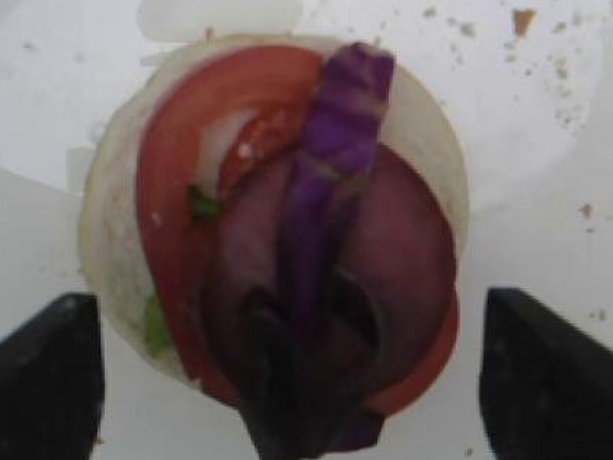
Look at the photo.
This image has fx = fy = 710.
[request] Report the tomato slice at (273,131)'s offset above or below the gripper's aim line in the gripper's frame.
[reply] Up by 2.2 centimetres.
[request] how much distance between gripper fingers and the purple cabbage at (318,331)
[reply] 2.6 centimetres.
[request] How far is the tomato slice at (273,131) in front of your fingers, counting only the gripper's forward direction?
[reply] 5.0 centimetres.
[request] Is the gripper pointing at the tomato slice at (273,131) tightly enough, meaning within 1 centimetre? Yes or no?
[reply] No.
